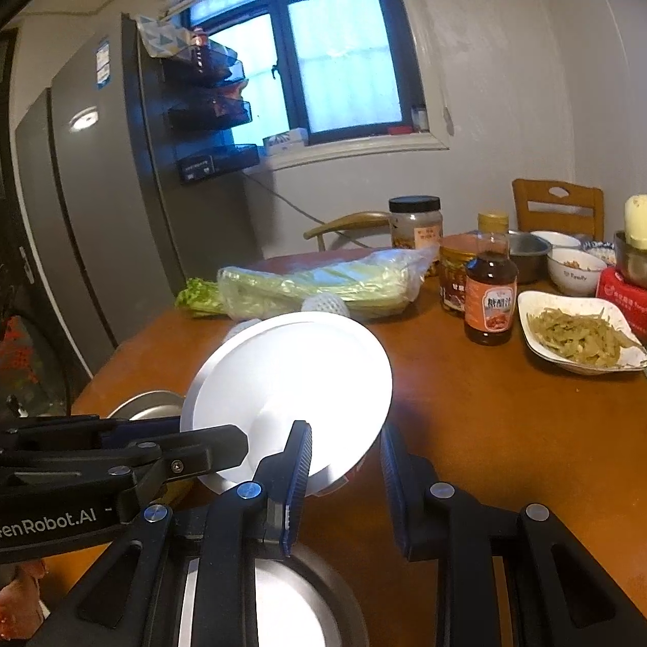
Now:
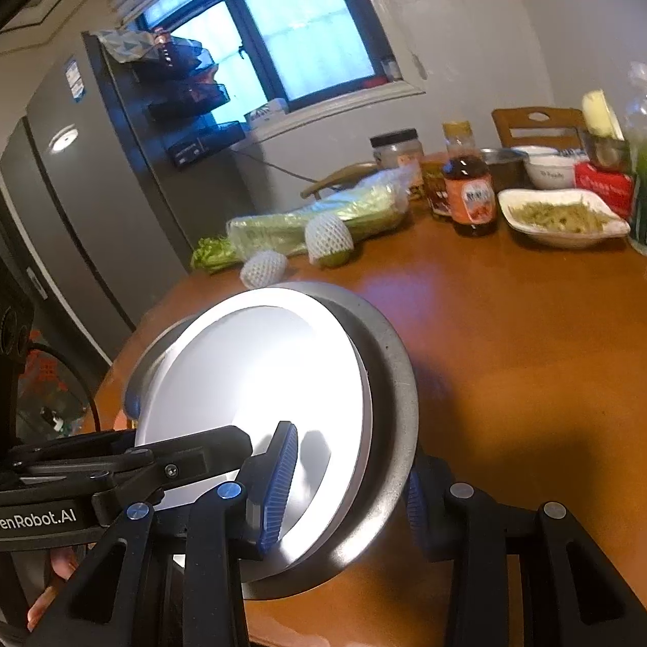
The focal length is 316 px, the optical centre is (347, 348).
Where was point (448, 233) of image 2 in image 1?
[456, 332]
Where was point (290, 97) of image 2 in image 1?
[313, 129]
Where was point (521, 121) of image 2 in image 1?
[540, 195]
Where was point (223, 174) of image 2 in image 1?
[230, 197]
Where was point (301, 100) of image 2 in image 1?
[323, 134]
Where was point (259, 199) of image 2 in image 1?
[261, 231]
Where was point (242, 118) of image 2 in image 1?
[260, 141]
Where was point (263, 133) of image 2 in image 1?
[278, 161]
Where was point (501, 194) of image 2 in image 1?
[521, 297]
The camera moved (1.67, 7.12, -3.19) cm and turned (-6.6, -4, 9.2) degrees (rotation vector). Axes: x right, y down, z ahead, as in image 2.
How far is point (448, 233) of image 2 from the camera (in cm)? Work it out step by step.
In image 1: (456, 332)
Lens distortion: too large to triangulate
Depth by eye ≈ 39.3 cm
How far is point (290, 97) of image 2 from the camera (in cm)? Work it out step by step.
In image 1: (313, 129)
Lens distortion: too large to triangulate
Depth by eye ≈ 113.5 cm
